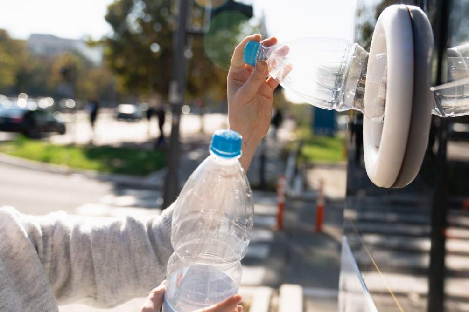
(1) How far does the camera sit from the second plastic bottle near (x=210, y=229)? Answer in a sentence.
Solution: In this image, the depth of the second plastic bottle near (x=210, y=229) is roughly 29.0 inches.
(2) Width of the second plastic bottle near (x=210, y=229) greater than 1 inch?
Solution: Yep.
